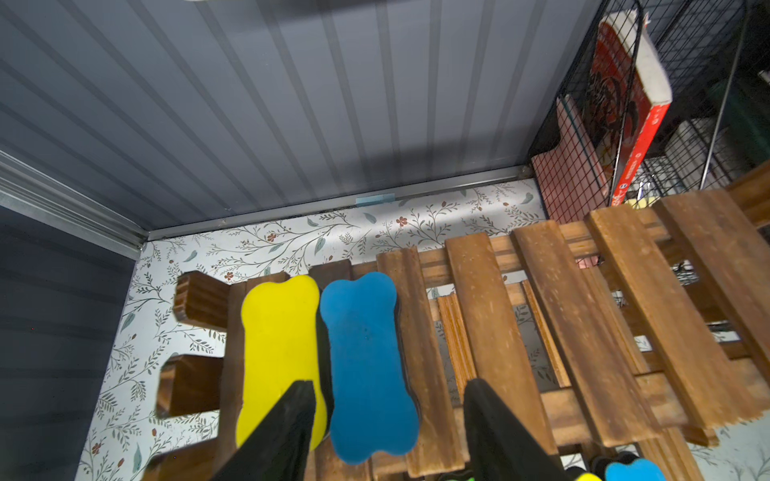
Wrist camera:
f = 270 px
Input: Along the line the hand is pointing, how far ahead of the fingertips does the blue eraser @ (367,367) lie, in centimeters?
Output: 2 centimeters
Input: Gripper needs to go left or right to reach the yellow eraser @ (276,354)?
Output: left
